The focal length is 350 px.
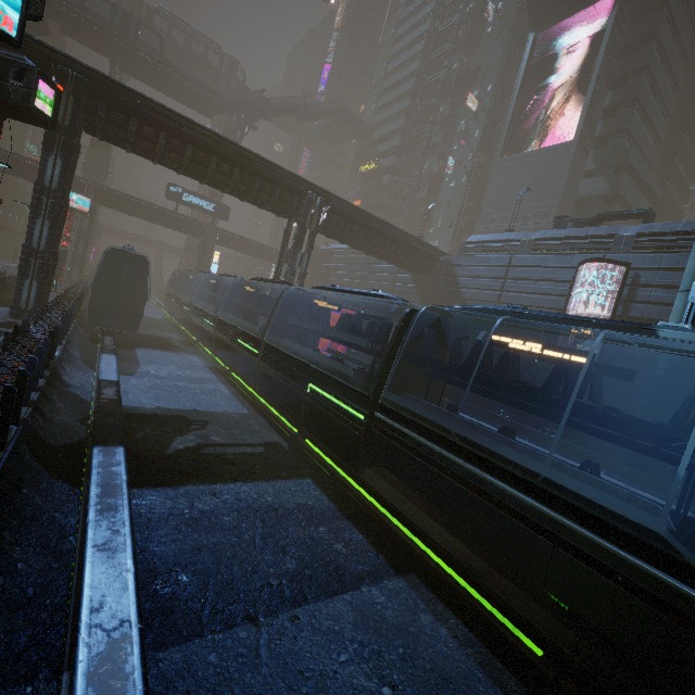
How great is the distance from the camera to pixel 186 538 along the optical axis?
7.06 metres

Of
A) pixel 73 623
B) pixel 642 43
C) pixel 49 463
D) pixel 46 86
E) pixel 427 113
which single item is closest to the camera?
pixel 73 623

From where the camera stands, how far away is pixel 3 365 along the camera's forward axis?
8.88 meters

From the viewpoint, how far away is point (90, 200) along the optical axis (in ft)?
112

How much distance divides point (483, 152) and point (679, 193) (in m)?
26.8

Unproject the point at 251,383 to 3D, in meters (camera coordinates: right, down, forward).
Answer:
(-5.08, 1.92, 18.38)

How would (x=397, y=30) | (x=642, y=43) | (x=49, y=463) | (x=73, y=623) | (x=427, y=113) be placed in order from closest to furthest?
(x=73, y=623), (x=49, y=463), (x=642, y=43), (x=427, y=113), (x=397, y=30)

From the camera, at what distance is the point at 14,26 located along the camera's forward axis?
7219 mm

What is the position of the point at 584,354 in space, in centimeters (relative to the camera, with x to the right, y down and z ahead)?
(390, 12, 571)

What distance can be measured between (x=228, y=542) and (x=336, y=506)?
3.32m

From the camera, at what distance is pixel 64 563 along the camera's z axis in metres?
5.69

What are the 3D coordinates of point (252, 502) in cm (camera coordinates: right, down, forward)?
(-243, 396, 890)

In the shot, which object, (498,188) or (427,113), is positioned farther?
(427,113)

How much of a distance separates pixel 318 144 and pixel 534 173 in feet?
180

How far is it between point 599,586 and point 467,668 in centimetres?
267

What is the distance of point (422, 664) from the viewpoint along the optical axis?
5664 millimetres

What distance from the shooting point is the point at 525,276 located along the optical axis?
975 inches

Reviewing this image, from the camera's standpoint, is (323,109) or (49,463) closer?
(49,463)

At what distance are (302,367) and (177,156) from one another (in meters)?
15.1

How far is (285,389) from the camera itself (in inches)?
535

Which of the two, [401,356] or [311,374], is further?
[311,374]

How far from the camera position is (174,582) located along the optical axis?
5957 millimetres

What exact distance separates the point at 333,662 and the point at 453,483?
11.7ft
